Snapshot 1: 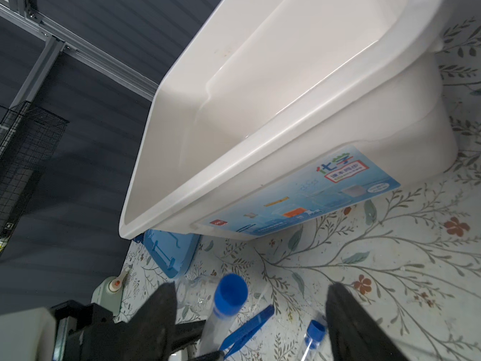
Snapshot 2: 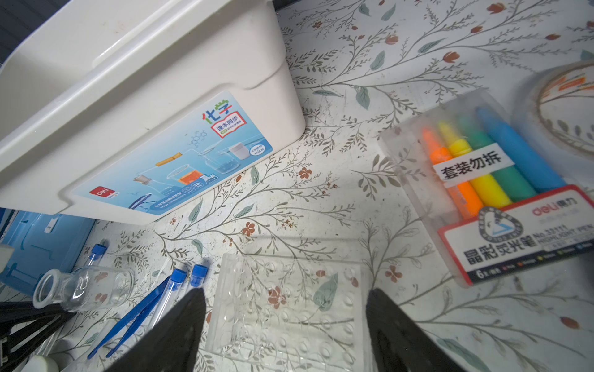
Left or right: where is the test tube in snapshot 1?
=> right
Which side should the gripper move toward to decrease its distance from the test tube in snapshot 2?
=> left
